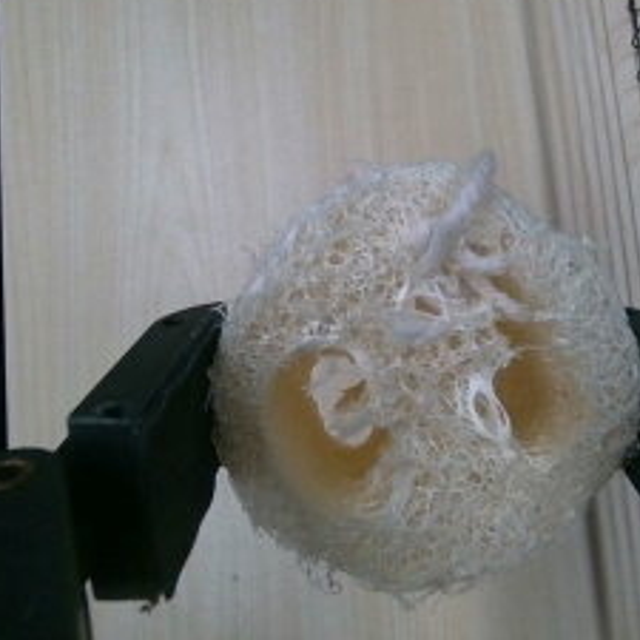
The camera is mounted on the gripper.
- Width across the loofah sponge, please. A rough figure will do.
- 5 cm
- Give the depth of the loofah sponge relative to the camera. A rough figure will do.
- 7 cm
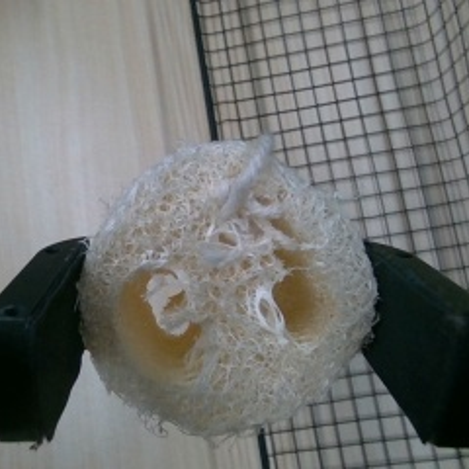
- Give the depth of the loofah sponge relative to the camera. A rough figure will do.
- 7 cm
